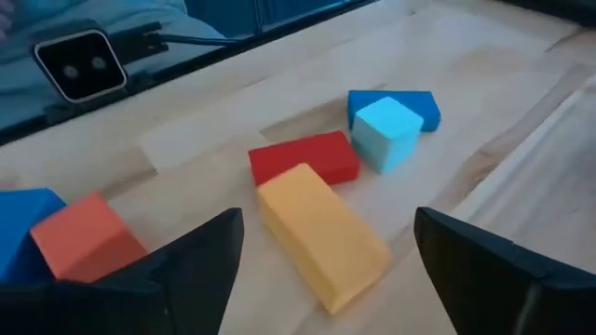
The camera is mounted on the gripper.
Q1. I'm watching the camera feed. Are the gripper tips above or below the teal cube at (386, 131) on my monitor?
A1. below

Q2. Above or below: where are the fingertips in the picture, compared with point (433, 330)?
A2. above

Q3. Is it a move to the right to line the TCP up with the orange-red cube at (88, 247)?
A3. no

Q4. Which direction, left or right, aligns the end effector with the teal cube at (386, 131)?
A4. right

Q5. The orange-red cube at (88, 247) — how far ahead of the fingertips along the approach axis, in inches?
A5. 0.5 in

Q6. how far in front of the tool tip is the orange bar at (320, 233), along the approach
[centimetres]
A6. 1.8 cm

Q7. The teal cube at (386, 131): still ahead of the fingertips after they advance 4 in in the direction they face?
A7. no

